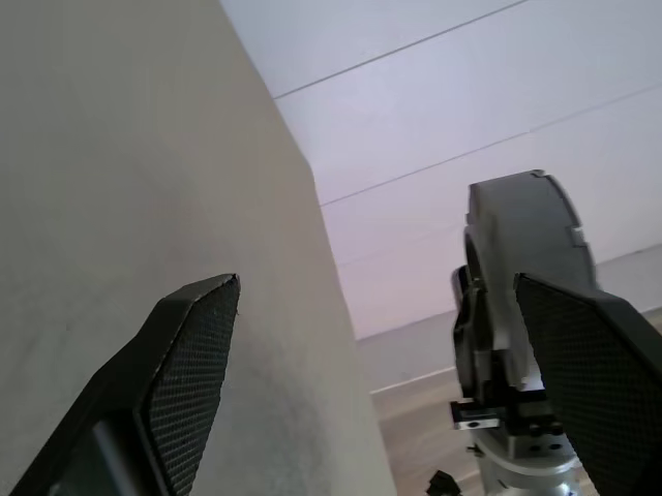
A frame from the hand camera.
In this image, pixel (353, 36) is behind pixel (51, 386) by roughly 532 mm.
In this image, pixel (367, 76) is behind the housing at (528, 248) by roughly 564 mm.
In this image, pixel (311, 476) is behind pixel (564, 231) by roughly 144 mm.
In this image, pixel (277, 453) is behind pixel (85, 287) by roughly 100 mm.
Pixel (277, 453) and the housing at (528, 248) are 198 mm apart.
